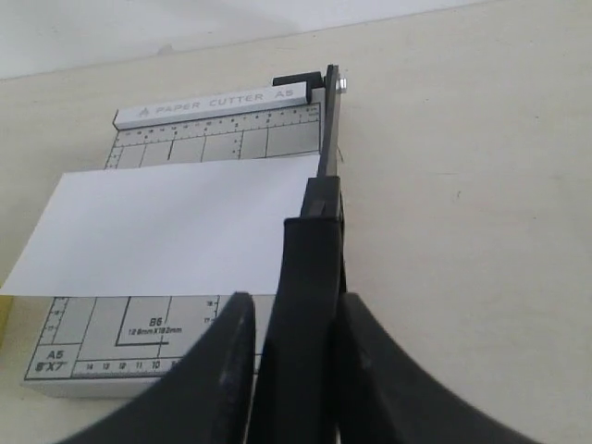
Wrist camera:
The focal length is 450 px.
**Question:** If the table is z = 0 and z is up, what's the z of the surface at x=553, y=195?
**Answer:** 0 mm

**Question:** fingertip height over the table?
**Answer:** 155 mm

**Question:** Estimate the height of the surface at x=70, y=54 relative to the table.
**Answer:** 19 mm

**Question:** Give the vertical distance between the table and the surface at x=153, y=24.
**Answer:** 37 mm

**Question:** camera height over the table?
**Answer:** 266 mm

